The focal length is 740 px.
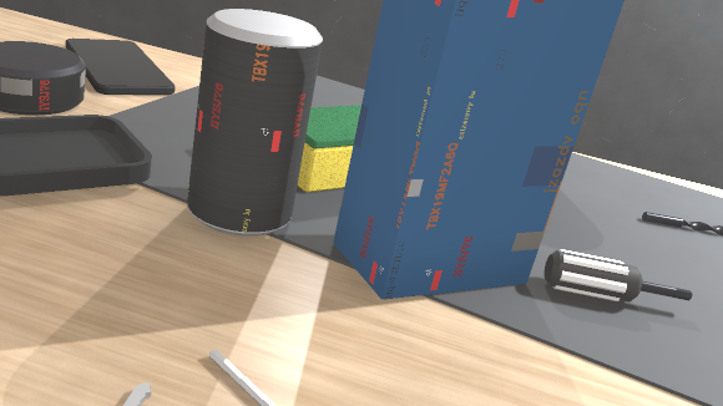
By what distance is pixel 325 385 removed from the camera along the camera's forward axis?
13.21 inches

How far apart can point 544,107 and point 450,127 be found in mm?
57

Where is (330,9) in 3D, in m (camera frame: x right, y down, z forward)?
(-0.045, -0.279, 1.069)

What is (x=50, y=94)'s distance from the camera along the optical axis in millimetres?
544

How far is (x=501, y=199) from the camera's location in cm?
41.2

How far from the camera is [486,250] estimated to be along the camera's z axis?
0.426 meters

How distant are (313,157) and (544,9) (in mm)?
192

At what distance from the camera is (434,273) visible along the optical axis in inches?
16.34

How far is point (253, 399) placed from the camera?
0.317 m

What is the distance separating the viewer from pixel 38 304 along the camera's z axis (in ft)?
1.130

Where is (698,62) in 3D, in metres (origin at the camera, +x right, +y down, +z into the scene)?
(0.435, -0.181, 0.990)

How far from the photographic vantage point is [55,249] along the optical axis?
0.390 m

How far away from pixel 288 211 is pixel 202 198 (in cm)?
5.3

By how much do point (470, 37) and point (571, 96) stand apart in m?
0.080

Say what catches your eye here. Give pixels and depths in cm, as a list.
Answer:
- phone (120, 67): 66.4 cm
- box (469, 120): 37.5 cm
- tray (47, 152): 48.3 cm
